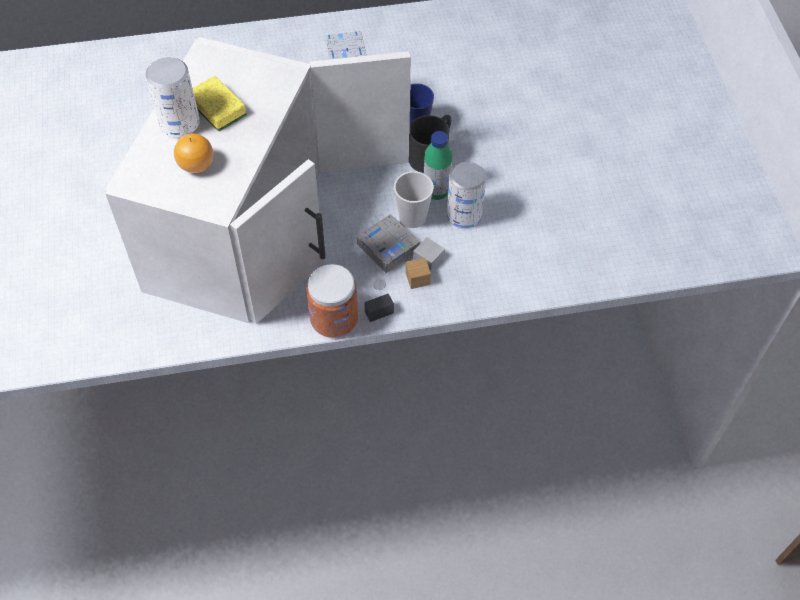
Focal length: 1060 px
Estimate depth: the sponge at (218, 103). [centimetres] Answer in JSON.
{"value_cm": 173}
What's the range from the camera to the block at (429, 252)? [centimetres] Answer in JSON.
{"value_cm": 193}
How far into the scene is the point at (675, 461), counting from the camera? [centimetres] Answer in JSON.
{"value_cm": 270}
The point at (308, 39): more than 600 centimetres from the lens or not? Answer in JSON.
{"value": false}
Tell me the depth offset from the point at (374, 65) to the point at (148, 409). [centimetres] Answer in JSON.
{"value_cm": 94}
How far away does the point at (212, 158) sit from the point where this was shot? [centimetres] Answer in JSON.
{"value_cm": 167}
